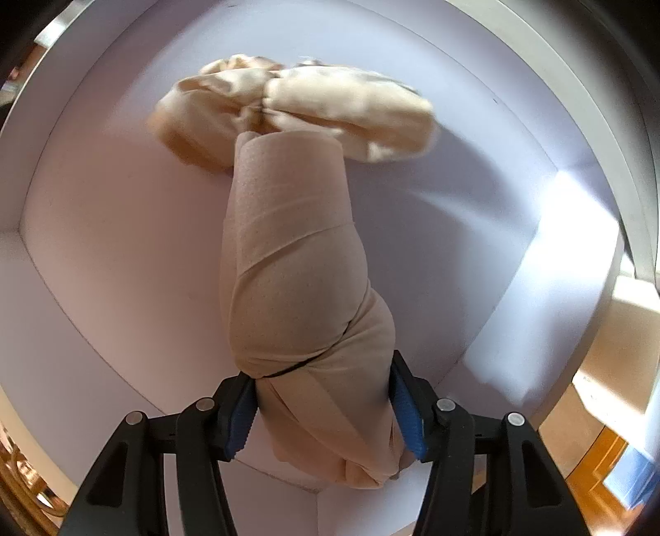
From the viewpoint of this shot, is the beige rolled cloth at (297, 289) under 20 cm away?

yes

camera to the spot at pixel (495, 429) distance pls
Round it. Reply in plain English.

Close to 6 cm.

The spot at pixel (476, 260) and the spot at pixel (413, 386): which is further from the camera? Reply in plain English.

It would be the spot at pixel (476, 260).

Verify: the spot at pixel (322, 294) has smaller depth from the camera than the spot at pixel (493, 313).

yes

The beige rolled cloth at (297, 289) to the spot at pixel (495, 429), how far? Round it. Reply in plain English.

About 8 cm.

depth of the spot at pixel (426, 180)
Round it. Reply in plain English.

Roughly 12 cm from the viewpoint.

